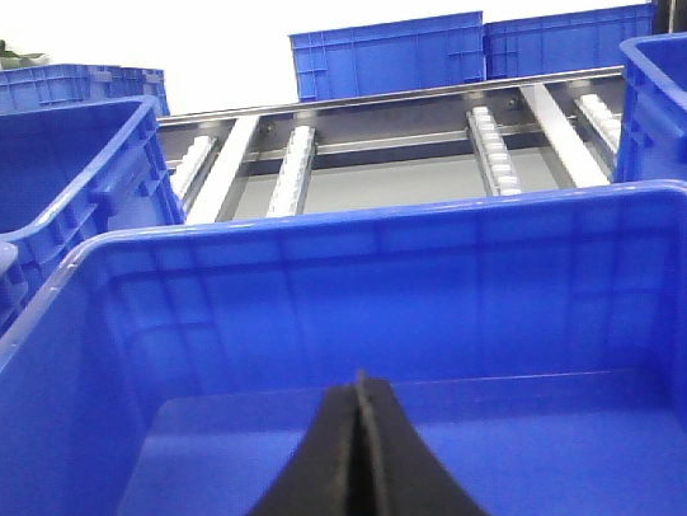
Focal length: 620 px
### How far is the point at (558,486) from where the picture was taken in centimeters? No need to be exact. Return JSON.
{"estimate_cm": 42}

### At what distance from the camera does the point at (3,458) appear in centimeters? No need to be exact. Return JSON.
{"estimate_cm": 33}

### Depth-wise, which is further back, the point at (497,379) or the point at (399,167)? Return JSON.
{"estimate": "point at (399,167)"}

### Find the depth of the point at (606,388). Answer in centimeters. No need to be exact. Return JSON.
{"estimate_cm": 48}

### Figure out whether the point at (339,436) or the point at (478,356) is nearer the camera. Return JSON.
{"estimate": "point at (339,436)"}

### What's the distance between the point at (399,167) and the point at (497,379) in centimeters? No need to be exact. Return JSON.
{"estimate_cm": 61}

